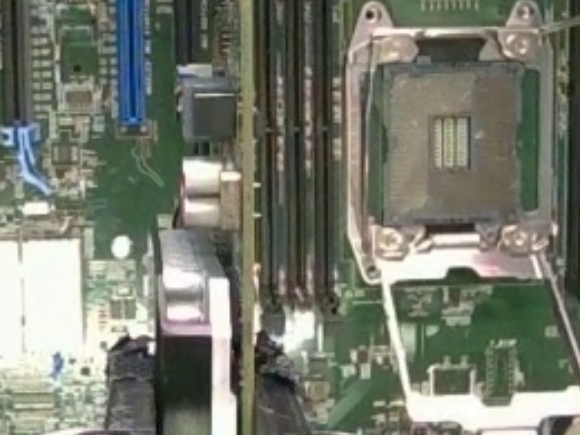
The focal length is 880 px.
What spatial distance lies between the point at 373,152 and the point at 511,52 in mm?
61

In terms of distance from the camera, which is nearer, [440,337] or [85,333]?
[85,333]

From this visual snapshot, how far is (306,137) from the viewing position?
0.322 metres

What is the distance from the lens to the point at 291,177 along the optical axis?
0.323 m

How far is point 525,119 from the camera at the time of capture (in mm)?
335

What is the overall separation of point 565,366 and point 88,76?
0.210 metres

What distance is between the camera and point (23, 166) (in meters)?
0.295

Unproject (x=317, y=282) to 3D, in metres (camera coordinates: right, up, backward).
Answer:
(0.009, -0.023, -0.331)

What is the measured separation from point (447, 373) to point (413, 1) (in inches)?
5.50

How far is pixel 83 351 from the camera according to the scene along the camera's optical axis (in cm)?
32.5

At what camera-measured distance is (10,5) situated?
11.57 inches

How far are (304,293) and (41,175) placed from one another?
4.14 inches

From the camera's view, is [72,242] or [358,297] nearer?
[72,242]

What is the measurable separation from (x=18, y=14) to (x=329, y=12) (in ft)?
0.361

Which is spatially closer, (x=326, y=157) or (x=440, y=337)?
(x=326, y=157)

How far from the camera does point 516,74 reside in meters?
0.329

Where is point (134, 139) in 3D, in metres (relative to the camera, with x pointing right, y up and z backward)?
(-0.056, 0.028, -0.314)

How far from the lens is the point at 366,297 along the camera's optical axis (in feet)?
1.112

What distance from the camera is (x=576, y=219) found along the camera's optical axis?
13.49 inches

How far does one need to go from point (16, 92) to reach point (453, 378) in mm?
194

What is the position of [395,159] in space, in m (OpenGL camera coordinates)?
(0.038, 0.022, -0.329)
